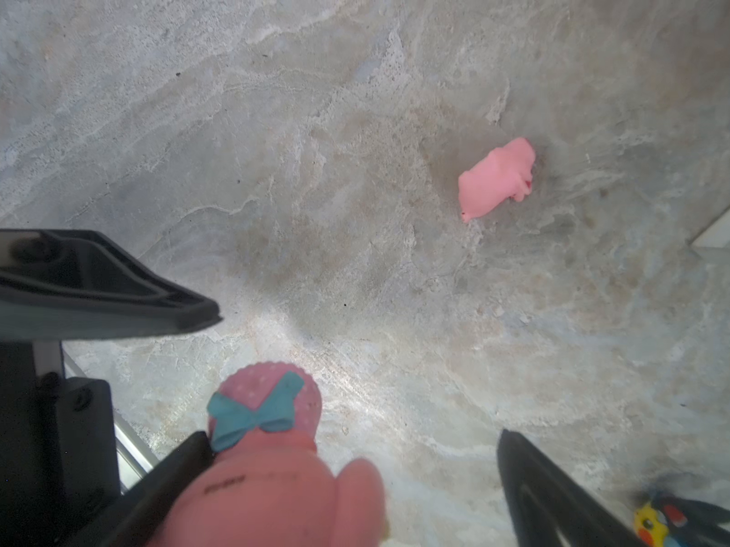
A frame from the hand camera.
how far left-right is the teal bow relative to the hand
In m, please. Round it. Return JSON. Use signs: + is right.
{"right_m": -0.02}
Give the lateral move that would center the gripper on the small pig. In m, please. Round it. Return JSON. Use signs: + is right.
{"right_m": 0.08}
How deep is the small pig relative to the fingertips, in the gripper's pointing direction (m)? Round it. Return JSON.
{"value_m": 0.11}
